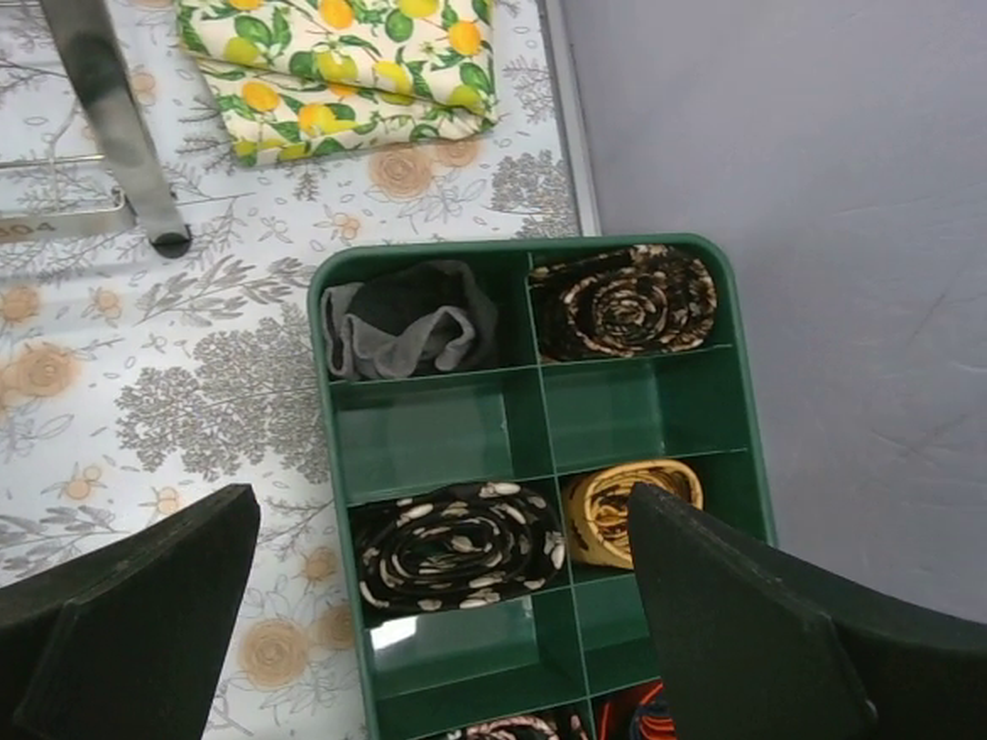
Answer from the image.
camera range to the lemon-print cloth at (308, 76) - 38.8 cm
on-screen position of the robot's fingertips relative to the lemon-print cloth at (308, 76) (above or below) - below
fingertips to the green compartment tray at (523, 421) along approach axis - 16.7 cm
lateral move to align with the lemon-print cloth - left: 8.2 cm
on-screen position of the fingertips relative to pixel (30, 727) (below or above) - above
